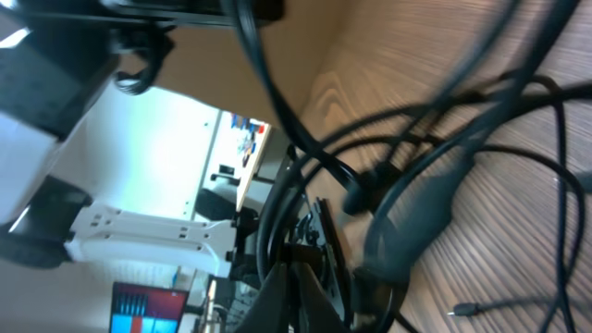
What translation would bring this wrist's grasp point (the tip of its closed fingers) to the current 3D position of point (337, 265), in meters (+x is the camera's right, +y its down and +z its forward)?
(0.064, 0.108, 0.337)

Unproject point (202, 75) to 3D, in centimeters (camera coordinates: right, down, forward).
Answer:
(-23.5, -23.3, 77.2)

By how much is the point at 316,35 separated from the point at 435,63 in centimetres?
47.8

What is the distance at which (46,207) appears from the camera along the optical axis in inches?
13.67

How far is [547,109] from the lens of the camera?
0.729 feet

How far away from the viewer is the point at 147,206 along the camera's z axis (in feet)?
8.980

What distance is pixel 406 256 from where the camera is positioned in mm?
322

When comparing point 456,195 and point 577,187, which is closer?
point 577,187

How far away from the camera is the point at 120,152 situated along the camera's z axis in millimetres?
2478

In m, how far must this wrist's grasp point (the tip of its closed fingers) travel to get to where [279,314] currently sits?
0.033

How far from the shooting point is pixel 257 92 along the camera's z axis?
83.1 centimetres

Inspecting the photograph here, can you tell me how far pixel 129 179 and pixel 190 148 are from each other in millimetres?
620

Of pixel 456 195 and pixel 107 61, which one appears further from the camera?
pixel 456 195

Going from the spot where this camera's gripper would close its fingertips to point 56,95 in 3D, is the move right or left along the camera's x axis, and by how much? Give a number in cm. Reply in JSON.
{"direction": "left", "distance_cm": 15.1}

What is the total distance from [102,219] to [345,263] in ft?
1.079

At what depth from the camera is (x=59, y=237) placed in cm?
33.2

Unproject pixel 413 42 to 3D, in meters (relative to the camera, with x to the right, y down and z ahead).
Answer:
(0.168, -0.171, 0.413)

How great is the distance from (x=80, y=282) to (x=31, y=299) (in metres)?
0.361

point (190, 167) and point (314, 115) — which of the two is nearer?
point (314, 115)

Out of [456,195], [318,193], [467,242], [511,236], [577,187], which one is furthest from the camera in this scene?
[318,193]

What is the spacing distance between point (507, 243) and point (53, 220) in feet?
1.485

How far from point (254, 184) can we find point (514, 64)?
245.6 cm

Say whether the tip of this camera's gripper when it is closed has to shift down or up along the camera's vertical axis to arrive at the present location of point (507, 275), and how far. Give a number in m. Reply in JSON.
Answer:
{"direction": "down", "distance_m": 0.046}

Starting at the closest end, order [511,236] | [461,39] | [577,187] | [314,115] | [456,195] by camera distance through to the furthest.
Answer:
1. [577,187]
2. [511,236]
3. [456,195]
4. [461,39]
5. [314,115]

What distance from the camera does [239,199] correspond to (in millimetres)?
2403

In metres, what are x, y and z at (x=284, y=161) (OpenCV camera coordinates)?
(-0.072, -0.037, 2.514)

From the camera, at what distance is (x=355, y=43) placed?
2.025 feet
